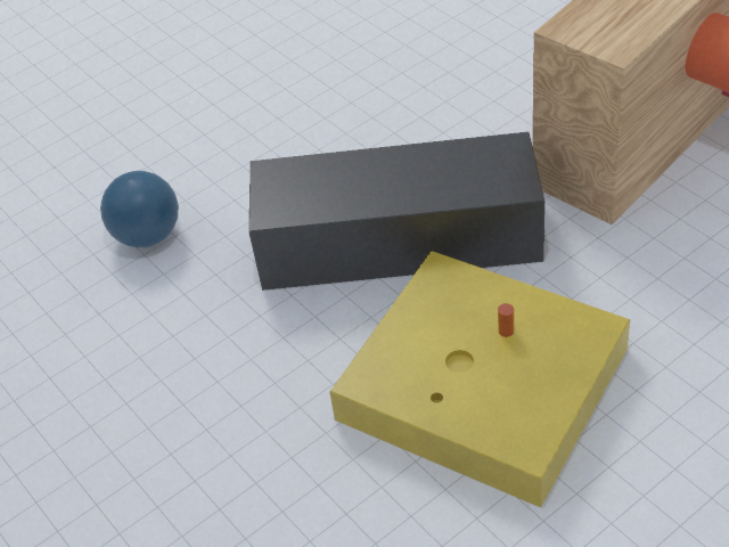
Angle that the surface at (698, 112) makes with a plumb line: 0°
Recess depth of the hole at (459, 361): 3 millimetres
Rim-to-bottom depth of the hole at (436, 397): 5 millimetres
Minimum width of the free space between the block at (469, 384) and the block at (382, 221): 5 millimetres
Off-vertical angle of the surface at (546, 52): 0°
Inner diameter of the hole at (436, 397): 6 millimetres
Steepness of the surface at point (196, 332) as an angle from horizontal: 0°
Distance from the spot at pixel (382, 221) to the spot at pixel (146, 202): 123 millimetres
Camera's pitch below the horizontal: 46°
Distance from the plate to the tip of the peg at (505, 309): 15 millimetres
